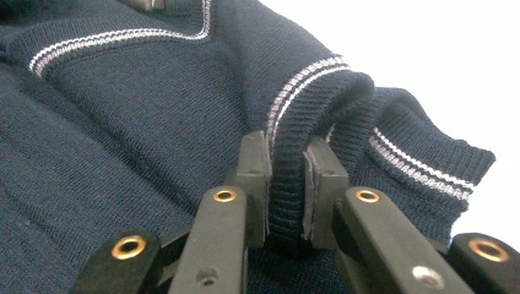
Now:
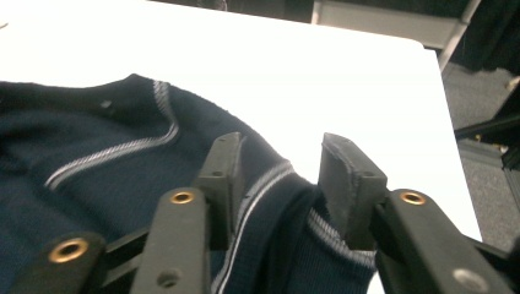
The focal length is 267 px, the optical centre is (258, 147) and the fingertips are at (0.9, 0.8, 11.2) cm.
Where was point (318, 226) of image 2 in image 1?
[382, 145]
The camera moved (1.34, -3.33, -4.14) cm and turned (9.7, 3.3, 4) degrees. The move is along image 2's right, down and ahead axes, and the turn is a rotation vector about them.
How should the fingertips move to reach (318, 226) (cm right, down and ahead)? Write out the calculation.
Same point in image 1: (382, 145)
Lens distortion: small
With the camera's turn undone = (382, 145) rotated by (-9.7, -3.3, -4) degrees = (366, 182)
Disparity in x = 366 - 318 = 48 px
Pixels from centre = 366 - 258 = 108 px
Depth = (focal length * move right - pixels from centre * move ahead) / disparity = (267 * 1.34 - 108 * (-4.14)) / 48 = (357.78 - (-447.12)) / 48 = 804.9 / 48 = 16.8 cm
Right of the camera = (x - centre x) * depth / focal length = (318 - 258) * 16.8 / 267 = 3.8 cm
Down from the camera = (y - centre y) * depth / focal length = (226 - 147) * 16.8 / 267 = 5.0 cm
Offset = (right, down, depth) - fingertips = (3.8, 5.0, 16.8) - (0.9, 0.8, 11.2) = (2.9, 4.2, 5.6) cm
Would the fingertips close on that exact spot? no
